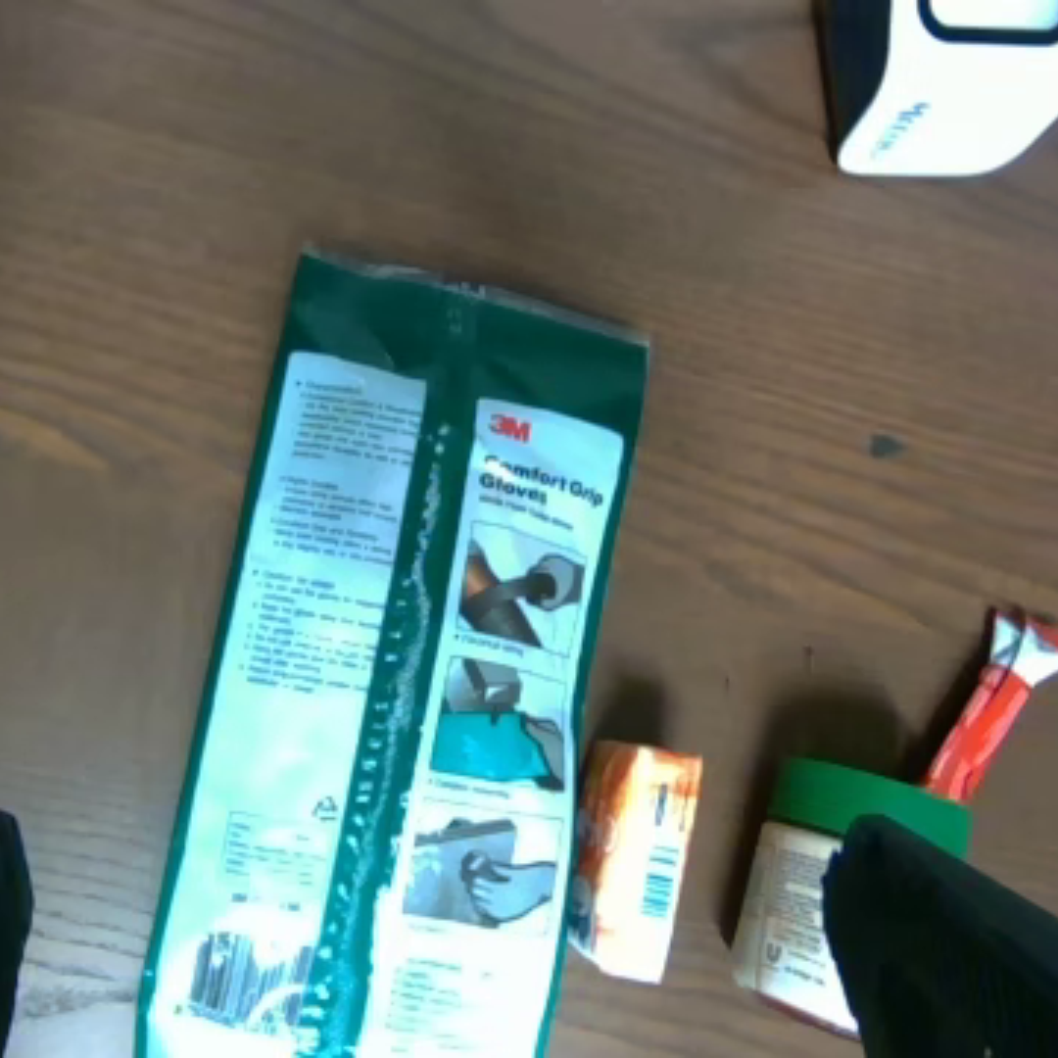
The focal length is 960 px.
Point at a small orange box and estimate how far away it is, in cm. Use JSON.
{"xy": [639, 780], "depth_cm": 32.2}
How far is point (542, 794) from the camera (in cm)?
32.4
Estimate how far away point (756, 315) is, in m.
0.41
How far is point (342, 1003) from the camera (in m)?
0.30
